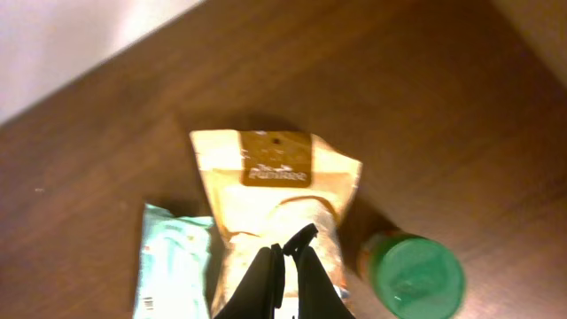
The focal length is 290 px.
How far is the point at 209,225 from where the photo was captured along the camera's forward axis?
0.980ft

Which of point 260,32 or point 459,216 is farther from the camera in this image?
point 260,32

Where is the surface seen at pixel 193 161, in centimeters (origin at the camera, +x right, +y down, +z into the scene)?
(-10.2, 0.3, 33.4)

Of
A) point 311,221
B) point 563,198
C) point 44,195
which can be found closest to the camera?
point 311,221

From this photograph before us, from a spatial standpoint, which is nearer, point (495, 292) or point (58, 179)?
point (495, 292)

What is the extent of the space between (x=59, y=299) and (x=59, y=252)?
51mm

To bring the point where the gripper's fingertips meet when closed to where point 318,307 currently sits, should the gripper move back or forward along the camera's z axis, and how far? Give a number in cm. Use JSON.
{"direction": "back", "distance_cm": 3.7}

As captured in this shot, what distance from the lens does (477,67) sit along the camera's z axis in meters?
0.329

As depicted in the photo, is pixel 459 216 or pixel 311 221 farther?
pixel 459 216

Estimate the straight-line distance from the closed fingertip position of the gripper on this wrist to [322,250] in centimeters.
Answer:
17.5

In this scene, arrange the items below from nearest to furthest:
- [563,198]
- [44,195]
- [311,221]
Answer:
1. [311,221]
2. [563,198]
3. [44,195]

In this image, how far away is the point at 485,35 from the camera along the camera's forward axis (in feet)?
1.095

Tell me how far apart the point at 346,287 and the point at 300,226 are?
0.304ft

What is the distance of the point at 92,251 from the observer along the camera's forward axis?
1.071 feet

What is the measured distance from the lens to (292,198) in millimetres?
277

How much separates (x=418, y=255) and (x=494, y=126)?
199 mm

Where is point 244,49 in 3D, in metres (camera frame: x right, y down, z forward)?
(-0.044, -0.135, 0.352)

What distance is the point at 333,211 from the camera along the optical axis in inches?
11.28

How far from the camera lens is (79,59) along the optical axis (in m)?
0.337

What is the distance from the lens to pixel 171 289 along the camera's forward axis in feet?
0.911

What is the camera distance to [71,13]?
28.7 centimetres

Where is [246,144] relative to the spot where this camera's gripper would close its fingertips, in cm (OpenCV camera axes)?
(-3.2, -4.8, 17.9)

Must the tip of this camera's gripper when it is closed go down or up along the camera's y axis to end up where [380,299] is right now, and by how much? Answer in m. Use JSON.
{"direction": "down", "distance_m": 0.077}

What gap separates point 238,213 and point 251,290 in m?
0.223

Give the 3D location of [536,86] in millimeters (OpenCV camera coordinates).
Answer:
(288, -82, 321)

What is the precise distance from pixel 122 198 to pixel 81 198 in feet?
0.170

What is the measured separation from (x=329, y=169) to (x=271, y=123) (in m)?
0.097
